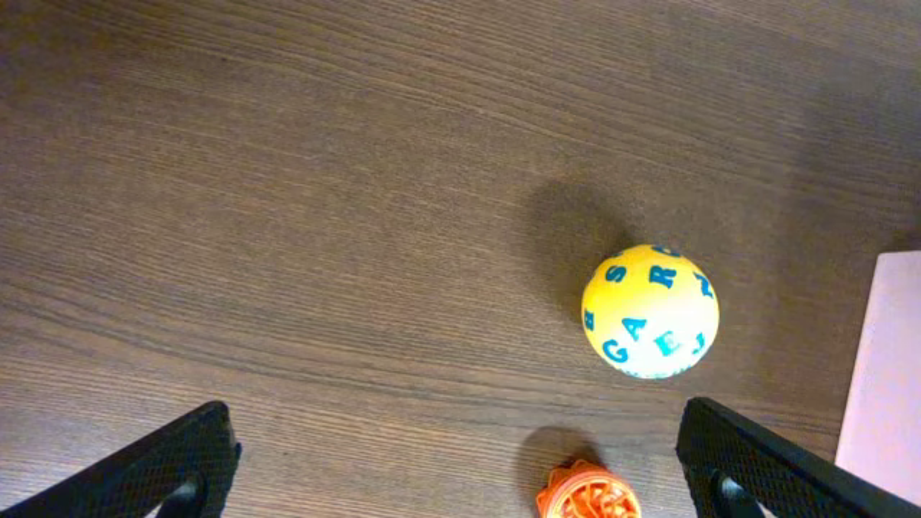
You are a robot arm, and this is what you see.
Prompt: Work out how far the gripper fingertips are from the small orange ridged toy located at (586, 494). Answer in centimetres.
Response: 18.2 centimetres

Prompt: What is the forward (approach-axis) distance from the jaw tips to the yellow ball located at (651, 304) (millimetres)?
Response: 110 millimetres

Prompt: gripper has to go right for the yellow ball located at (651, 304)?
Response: yep

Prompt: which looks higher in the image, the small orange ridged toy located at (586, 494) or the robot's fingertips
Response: the robot's fingertips

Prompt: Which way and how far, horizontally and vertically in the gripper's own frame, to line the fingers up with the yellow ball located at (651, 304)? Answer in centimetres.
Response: right by 8.6 centimetres, down by 3.9 centimetres

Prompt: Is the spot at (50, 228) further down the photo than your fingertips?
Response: nope

